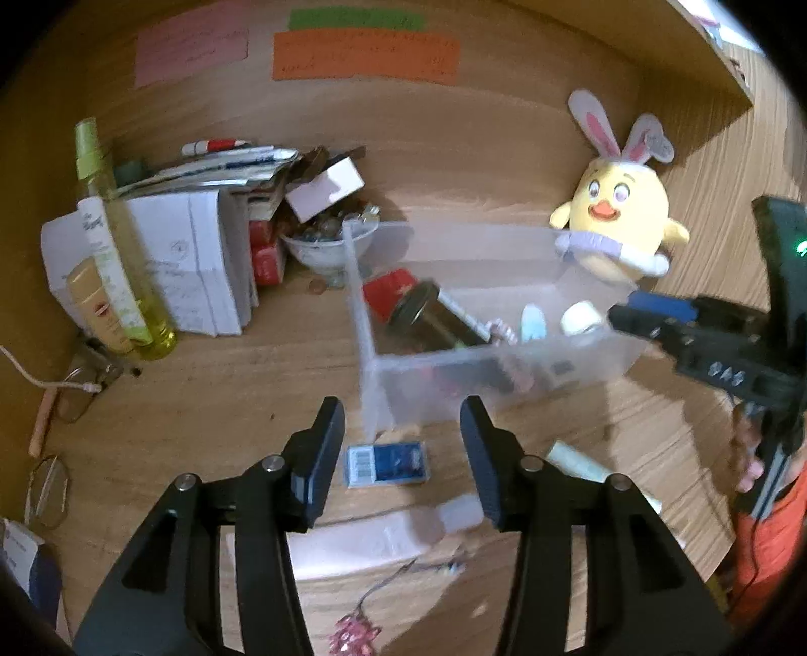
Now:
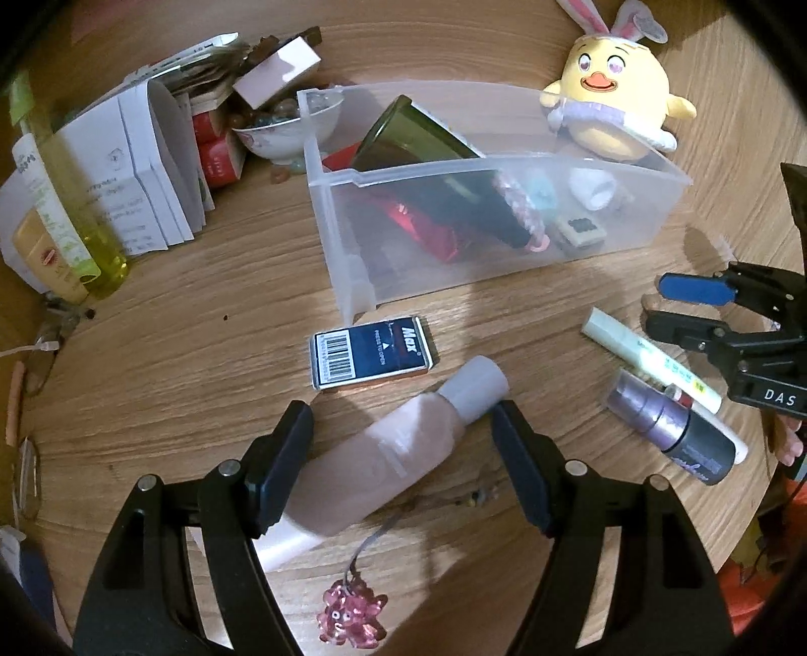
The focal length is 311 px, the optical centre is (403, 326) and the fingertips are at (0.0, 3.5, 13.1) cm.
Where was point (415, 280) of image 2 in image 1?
[423, 412]
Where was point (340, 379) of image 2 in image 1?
[364, 481]
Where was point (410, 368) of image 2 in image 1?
[413, 478]
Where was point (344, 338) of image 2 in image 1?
[368, 452]
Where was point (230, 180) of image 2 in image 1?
[274, 282]
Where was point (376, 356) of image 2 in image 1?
[390, 468]
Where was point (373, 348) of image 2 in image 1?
[389, 463]
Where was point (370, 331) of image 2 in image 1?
[388, 450]
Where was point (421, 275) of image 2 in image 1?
[428, 408]
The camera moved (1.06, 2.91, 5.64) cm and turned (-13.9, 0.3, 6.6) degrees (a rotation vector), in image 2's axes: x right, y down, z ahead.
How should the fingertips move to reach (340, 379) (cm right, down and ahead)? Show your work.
Same point in image 1: (364, 481)
Lens distortion: small
Corrected for the turn = (364, 481) rotated by (13.9, -0.3, -6.6) degrees = (378, 399)
Shift in x = 378 - 340 = 38 px
Pixels from centre = 378 - 403 = -25 px
Depth = (focal length × move right - pixels from centre × move ahead) / shift = (311 × 1.06 - (-25) × 5.64) / 38 = (329.66 - (-141)) / 38 = 470.66 / 38 = 12.4 cm
Right of the camera = (x - centre x) × depth / focal length = (340 - 403) × 12.4 / 311 = -2.5 cm
Down from the camera = (y - centre y) × depth / focal length = (379 - 326) × 12.4 / 311 = 2.1 cm
From the fingertips = (right, down, depth) - fingertips = (-2.5, 2.1, 12.4) - (0.0, 3.5, 13.1) = (-2.5, -1.4, -0.7) cm
Between the fingers? maybe
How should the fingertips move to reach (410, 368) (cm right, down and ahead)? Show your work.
Same point in image 1: (413, 478)
Lens distortion: too large to triangulate
Depth by eye ≈ 13.0 cm
Right of the camera = (x - centre x) × depth / focal length = (410 - 403) × 13.0 / 311 = 0.3 cm
Down from the camera = (y - centre y) × depth / focal length = (368 - 326) × 13.0 / 311 = 1.8 cm
From the fingertips = (right, down, depth) - fingertips = (0.3, 1.8, 13.0) - (0.0, 3.5, 13.1) = (0.3, -1.7, -0.1) cm
Between the fingers? maybe
